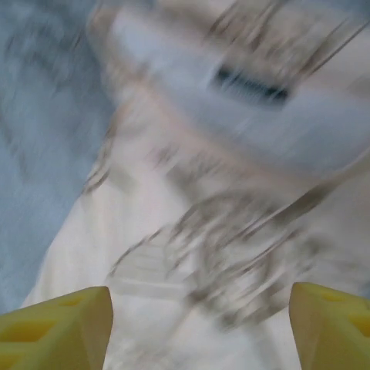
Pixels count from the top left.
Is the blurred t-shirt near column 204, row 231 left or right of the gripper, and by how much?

0.3 centimetres right.

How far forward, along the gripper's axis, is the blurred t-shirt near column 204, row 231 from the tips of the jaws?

It's 8.9 centimetres.

